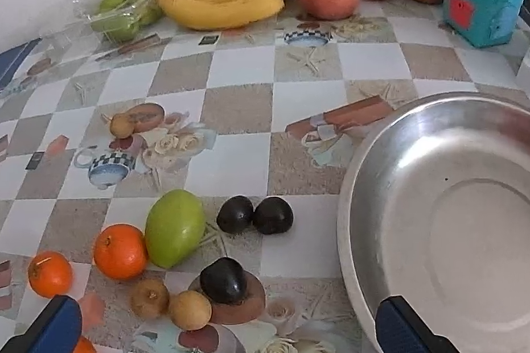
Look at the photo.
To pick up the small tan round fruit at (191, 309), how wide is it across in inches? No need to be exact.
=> I'd put it at 1 inch.
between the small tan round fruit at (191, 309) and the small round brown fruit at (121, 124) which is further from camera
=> The small round brown fruit is the more distant one.
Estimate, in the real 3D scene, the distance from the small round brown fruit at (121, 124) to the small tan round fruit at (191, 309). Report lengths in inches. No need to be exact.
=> roughly 7 inches
